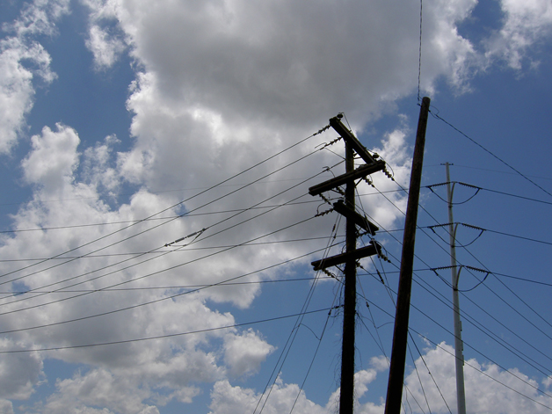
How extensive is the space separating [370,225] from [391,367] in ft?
18.0

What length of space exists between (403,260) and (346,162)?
17.8 feet

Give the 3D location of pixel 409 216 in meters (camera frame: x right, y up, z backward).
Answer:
(2.81, -0.20, -8.59)

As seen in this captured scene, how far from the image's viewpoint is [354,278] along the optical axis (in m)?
11.5

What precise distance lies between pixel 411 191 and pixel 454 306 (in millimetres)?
12040

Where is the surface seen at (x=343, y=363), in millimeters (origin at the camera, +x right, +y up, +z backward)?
(1734, -4035, -10484)

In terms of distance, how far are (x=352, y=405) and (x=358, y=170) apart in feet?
21.3

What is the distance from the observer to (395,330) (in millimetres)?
7773

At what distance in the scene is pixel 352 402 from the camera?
10078mm

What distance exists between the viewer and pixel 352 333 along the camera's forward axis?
1076 centimetres

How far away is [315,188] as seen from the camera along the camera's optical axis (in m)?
12.8

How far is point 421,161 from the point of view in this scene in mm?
9148

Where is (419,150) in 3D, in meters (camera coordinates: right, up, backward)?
(3.28, 1.29, -9.29)

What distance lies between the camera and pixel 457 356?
56.0 feet

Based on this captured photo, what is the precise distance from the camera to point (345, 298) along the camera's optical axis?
1124 centimetres

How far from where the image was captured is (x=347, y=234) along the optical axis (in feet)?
40.1
